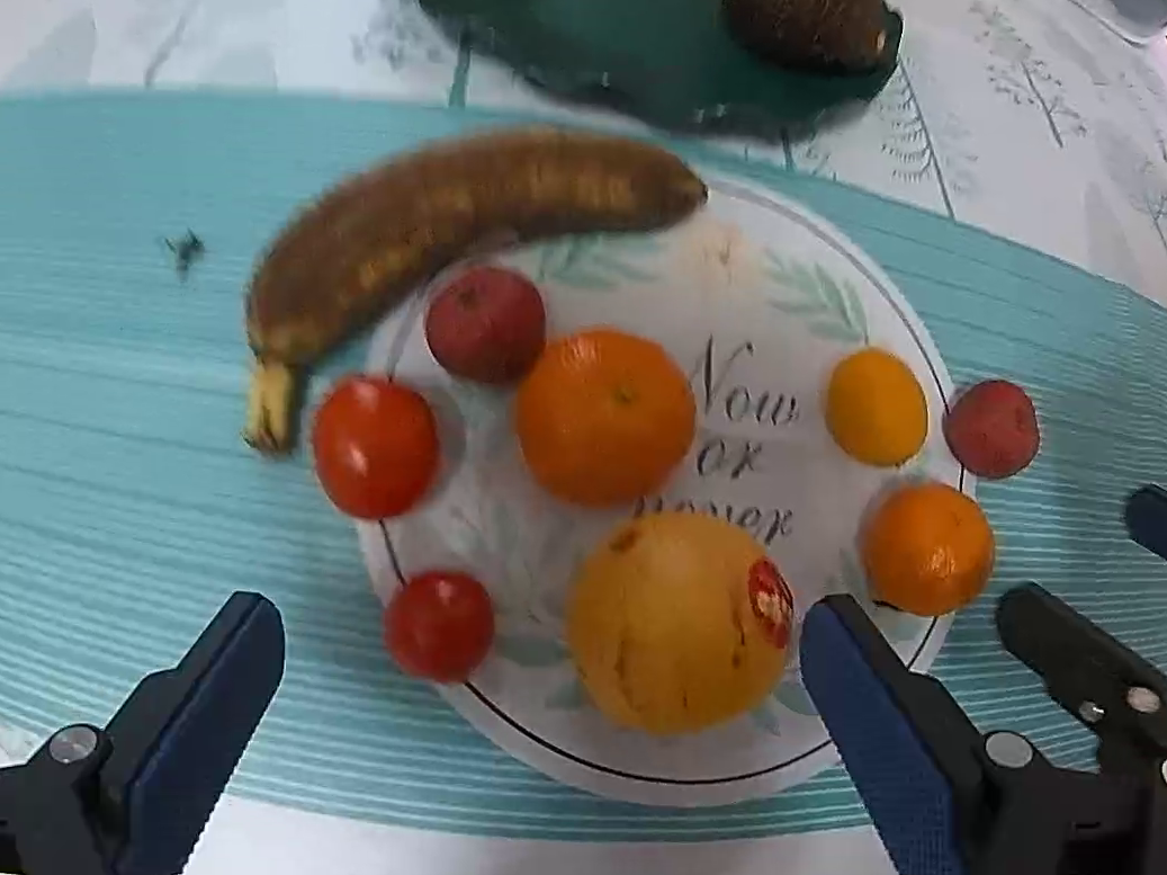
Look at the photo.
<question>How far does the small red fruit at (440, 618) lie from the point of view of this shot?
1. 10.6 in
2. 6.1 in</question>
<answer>2. 6.1 in</answer>
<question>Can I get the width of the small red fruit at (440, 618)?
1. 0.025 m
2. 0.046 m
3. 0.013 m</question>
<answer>1. 0.025 m</answer>
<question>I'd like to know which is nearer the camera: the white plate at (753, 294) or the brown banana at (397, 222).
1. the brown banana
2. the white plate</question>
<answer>1. the brown banana</answer>
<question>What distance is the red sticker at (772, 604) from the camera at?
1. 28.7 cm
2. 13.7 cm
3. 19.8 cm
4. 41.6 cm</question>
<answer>2. 13.7 cm</answer>
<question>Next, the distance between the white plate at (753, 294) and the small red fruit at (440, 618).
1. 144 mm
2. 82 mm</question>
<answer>1. 144 mm</answer>
